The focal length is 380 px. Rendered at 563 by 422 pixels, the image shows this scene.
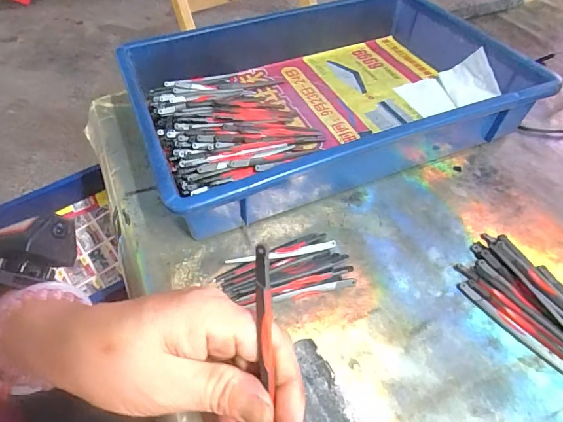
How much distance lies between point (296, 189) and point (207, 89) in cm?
18.4

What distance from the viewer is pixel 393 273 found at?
0.348m

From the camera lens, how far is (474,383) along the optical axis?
0.948 feet

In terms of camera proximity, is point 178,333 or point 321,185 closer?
point 178,333

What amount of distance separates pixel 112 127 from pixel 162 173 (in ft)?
0.659

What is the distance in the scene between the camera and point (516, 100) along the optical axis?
0.386 meters

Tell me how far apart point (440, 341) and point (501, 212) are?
0.161 m

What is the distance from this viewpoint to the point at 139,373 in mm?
170

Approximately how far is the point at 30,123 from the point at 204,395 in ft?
5.036

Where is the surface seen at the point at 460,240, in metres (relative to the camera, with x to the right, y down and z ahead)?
(0.170, 0.028, 0.370)

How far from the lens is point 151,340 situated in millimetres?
174

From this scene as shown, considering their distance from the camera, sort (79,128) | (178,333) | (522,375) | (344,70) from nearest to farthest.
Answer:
(178,333) → (522,375) → (344,70) → (79,128)

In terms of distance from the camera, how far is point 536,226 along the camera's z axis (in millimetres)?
382

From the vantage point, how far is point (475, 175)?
1.404 feet

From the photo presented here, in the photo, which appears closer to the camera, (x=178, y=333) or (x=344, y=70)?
(x=178, y=333)

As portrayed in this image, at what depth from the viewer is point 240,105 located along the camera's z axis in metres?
0.449

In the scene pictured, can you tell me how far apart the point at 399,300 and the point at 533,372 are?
105 millimetres

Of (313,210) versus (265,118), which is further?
(265,118)

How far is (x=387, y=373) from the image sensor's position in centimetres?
29.5

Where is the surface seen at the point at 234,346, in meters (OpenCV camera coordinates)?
(-0.023, 0.065, 0.183)

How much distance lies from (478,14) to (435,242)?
0.519 m

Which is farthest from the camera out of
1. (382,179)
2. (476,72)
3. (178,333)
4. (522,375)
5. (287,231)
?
(476,72)

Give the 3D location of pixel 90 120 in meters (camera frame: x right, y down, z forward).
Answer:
(-0.261, -0.124, 0.508)
